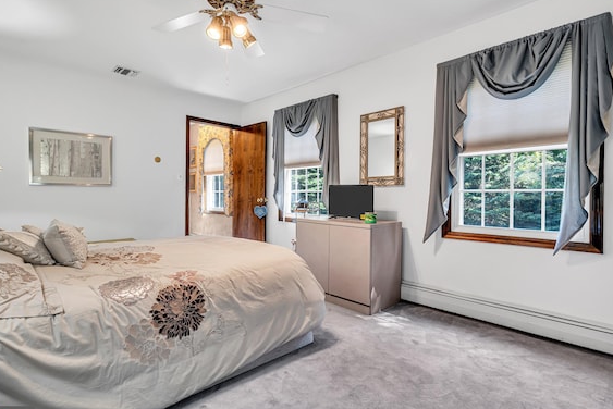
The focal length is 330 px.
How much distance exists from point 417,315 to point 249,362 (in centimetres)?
181

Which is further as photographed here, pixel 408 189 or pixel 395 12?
pixel 408 189

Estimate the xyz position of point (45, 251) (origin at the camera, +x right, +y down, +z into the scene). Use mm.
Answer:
(-1502, 272, 1891)

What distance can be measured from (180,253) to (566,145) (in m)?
3.03

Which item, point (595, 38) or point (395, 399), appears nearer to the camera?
point (395, 399)

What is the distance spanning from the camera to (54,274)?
171 cm

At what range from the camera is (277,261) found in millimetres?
2263

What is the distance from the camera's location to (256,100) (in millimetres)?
5438

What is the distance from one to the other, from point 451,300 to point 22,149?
4918 mm

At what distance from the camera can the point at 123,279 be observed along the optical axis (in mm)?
1720

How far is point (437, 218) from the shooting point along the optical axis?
10.4ft

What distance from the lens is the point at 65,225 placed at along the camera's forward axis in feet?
6.58

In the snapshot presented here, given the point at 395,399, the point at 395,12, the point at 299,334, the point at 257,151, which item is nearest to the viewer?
the point at 395,399

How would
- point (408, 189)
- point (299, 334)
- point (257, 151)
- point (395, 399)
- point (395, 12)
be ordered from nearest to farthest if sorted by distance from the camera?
point (395, 399), point (299, 334), point (395, 12), point (408, 189), point (257, 151)

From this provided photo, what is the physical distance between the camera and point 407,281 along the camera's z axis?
11.6 ft

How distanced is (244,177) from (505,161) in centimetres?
394

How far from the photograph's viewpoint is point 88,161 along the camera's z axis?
4.15 metres

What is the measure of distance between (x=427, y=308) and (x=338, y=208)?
142 cm

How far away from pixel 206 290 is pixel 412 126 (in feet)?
8.80

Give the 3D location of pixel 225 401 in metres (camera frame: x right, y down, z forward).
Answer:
(-0.43, 1.07, 1.79)

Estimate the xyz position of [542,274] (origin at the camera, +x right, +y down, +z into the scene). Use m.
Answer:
(1.91, 0.57, 2.64)

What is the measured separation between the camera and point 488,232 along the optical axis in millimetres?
3001

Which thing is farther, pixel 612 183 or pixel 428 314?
pixel 428 314
